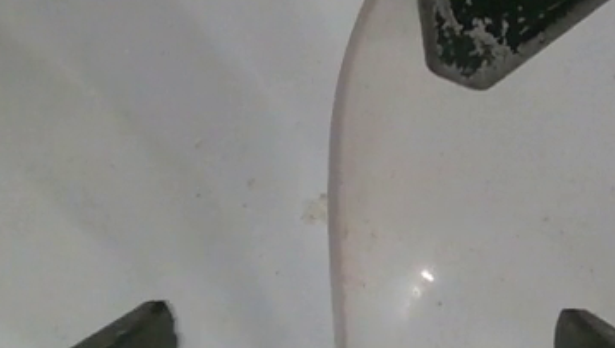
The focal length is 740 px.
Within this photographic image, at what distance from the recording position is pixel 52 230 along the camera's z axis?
0.766 feet

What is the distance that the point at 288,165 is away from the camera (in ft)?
0.759

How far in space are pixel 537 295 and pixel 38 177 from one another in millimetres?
161

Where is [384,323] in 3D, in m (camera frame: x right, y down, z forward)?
(0.025, 0.048, 0.235)

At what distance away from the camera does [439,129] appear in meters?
0.230

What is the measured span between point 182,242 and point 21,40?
2.99 inches

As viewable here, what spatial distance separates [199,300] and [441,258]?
0.256 ft

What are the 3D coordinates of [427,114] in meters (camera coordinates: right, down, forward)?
(0.038, -0.018, 0.230)

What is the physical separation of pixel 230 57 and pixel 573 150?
11.1cm

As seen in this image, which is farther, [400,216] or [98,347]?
[400,216]

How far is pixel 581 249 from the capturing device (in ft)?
0.763

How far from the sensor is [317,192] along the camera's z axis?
0.760 feet

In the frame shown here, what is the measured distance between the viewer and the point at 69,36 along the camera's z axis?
0.229 metres

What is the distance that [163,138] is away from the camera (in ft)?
0.758

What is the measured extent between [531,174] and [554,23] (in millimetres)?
132

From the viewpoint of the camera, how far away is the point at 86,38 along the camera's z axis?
229mm

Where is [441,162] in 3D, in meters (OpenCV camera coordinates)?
(0.042, -0.004, 0.231)

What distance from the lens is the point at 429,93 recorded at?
0.751 ft

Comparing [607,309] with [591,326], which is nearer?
[591,326]

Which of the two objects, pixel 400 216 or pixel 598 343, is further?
pixel 400 216

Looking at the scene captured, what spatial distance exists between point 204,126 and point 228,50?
2.4cm
